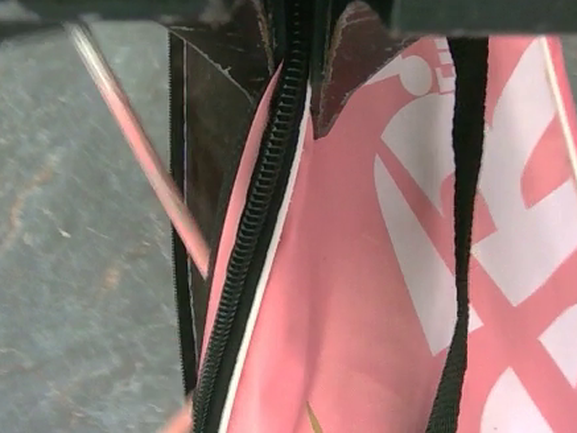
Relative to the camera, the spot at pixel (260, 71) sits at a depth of 0.100 m.
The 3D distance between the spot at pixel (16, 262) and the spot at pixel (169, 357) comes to 0.172 m.
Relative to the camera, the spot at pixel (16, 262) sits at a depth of 0.454 m.
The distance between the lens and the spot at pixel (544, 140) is 0.228 m.
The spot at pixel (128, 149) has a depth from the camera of 0.365 m.
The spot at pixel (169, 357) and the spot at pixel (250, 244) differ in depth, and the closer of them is the spot at pixel (250, 244).
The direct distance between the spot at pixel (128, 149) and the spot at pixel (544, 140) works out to 0.266 m.
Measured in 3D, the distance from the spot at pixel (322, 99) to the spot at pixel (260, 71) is 0.016 m.
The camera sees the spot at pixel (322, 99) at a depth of 0.108 m.
